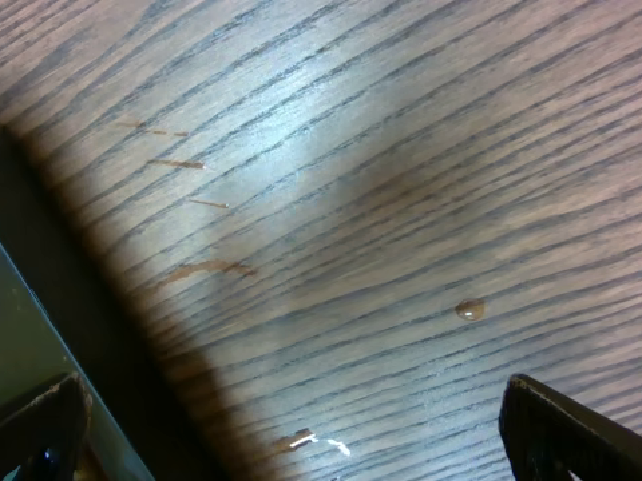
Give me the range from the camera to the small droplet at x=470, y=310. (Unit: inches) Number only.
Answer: 6.3
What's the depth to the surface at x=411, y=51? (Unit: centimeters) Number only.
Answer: 14.1
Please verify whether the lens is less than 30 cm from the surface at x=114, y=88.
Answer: yep
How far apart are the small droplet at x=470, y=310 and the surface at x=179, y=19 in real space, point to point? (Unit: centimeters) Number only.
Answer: 14.2
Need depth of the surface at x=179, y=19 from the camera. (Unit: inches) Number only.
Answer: 5.6
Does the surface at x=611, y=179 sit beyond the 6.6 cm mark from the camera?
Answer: yep
